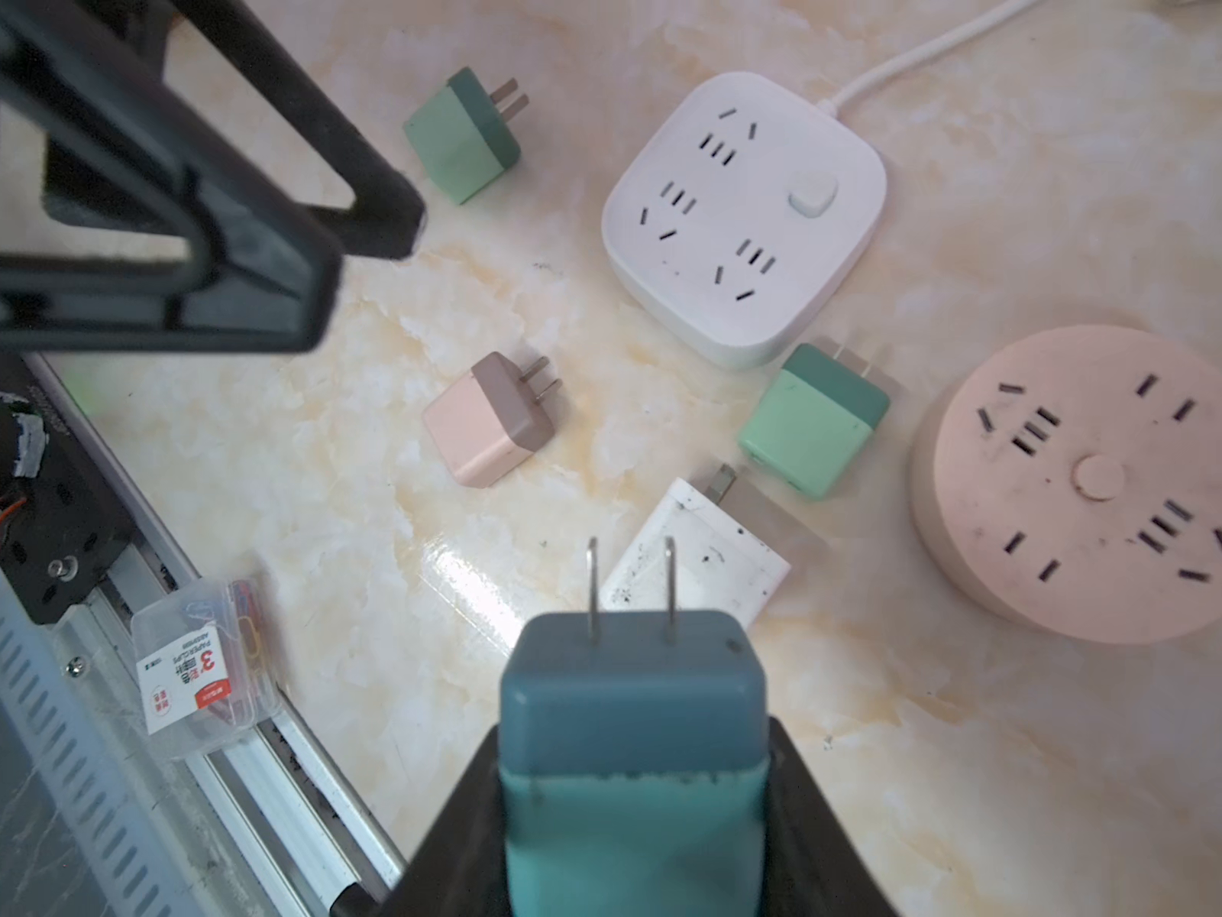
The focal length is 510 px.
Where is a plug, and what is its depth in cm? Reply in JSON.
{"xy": [461, 138], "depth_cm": 24.8}
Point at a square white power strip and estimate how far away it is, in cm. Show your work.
Pixel: (741, 215)
Edge pixels: (648, 142), (835, 288)
Span in the image = √((835 - 648)² + (288 - 142)²) = 237 px
True span ≈ 10.0 cm
Distance = focal length · true span / span in the image = 510 · 10.0 / 237 = 21.5 cm
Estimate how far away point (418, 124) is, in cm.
25.7
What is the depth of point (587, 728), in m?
0.073
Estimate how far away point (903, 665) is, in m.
0.200
